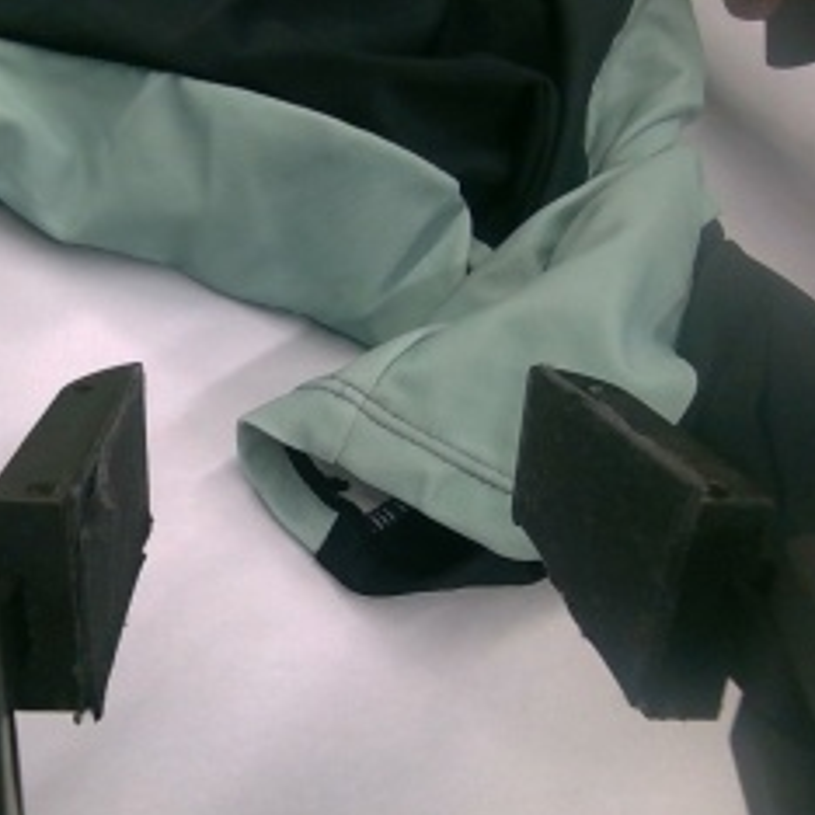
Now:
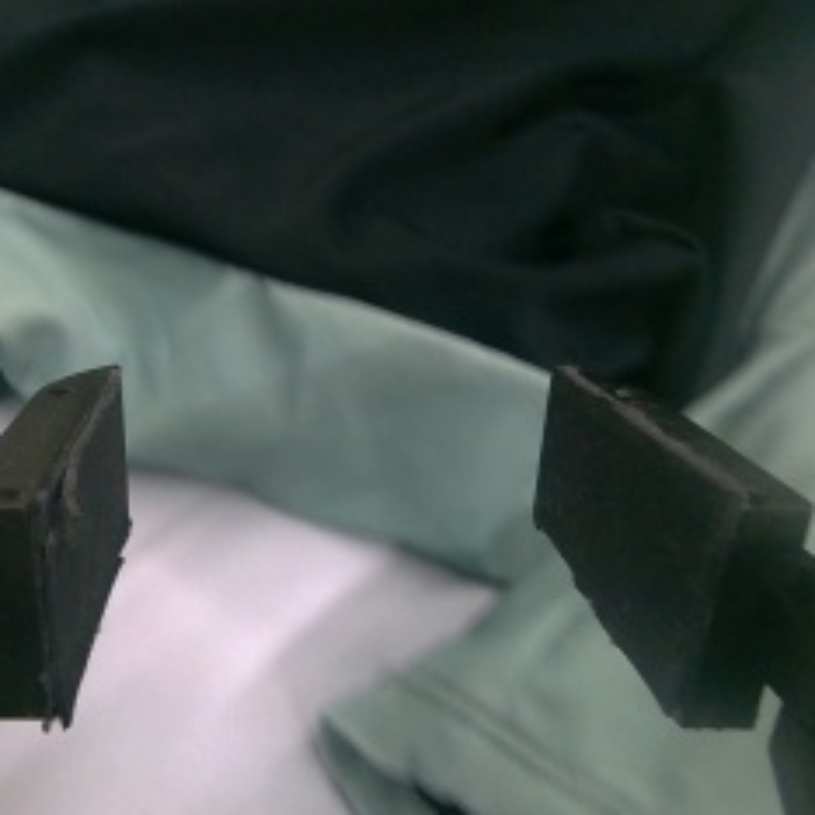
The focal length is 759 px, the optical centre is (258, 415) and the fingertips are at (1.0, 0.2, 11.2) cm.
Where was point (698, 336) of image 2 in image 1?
[546, 148]
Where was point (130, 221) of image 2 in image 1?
[71, 45]
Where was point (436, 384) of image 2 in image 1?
[318, 156]
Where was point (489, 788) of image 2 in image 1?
[364, 446]
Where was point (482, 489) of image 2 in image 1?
[364, 254]
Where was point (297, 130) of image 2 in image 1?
out of view
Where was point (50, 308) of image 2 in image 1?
[8, 113]
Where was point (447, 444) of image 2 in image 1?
[332, 211]
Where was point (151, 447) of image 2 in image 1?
[95, 233]
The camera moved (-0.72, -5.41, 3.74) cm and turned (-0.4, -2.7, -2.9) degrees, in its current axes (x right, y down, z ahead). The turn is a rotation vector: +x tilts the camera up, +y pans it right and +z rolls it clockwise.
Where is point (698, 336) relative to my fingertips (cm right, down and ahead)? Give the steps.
Match in image 1: (546, 148)
Lens distortion: small
Without the rotation = (546, 148) rotated by (0.4, 2.7, 2.9) degrees = (602, 153)
Disparity in y = 153 - 336 = -183 px
Pixels from centre = 153 - 415 = -262 px
Depth = (focal length × move down - pixels from centre × move ahead) / disparity = (759 × (-5.41) - (-262) × 3.74) / (-183) = (-4106.19 - (-979.88)) / (-183) = -3126.31 / (-183) = 17.1 cm
Right of the camera = (x - centre x) × depth / focal length = (698 - 258) × 17.1 / 759 = 9.9 cm
Down from the camera = (y - centre y) × depth / focal length = (336 - 415) × 17.1 / 759 = -1.8 cm
From the fingertips = (right, down, depth) - fingertips = (9.9, -1.8, 17.1) - (1.0, 0.2, 11.2) = (8.9, -2.0, 5.9) cm
If I closed now, would that point be between the fingertips? no
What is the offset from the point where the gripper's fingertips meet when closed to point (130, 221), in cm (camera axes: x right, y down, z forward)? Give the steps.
Match in image 1: (71, 45)
Lens distortion: small
Without the rotation = (71, 45) rotated by (0.4, 2.7, 2.9) degrees = (127, 34)
Disparity in y = 34 - 221 = -187 px
Pixels from centre = 34 - 415 = -381 px
Depth = (focal length × move down - pixels from centre × move ahead) / disparity = (759 × (-5.41) - (-381) × 3.74) / (-187) = (-4106.19 - (-1424.94)) / (-187) = -2681.25 / (-187) = 14.3 cm
Right of the camera = (x - centre x) × depth / focal length = (130 - 258) × 14.3 / 759 = -2.4 cm
Down from the camera = (y - centre y) × depth / focal length = (221 - 415) × 14.3 / 759 = -3.7 cm
From the fingertips = (right, down, depth) - fingertips = (-2.4, -3.7, 14.3) - (1.0, 0.2, 11.2) = (-3.4, -3.9, 3.1) cm
If I closed now, would that point be between the fingertips? no
